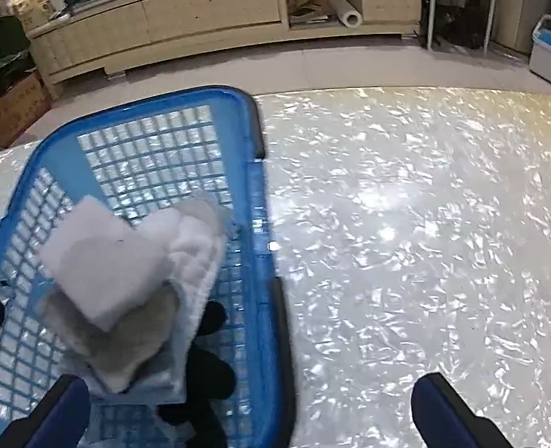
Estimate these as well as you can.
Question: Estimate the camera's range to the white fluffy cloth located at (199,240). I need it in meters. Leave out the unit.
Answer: 0.275

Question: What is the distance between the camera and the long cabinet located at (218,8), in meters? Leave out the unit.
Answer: 1.390

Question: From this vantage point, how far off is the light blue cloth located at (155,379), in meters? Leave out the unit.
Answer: 0.196

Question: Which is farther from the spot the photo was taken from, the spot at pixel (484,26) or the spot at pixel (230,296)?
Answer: spot at pixel (484,26)

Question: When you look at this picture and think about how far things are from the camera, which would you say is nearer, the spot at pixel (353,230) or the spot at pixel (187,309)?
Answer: spot at pixel (187,309)

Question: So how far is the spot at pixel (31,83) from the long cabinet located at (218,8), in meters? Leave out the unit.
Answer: 0.880

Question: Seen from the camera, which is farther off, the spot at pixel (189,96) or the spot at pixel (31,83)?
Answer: spot at pixel (31,83)

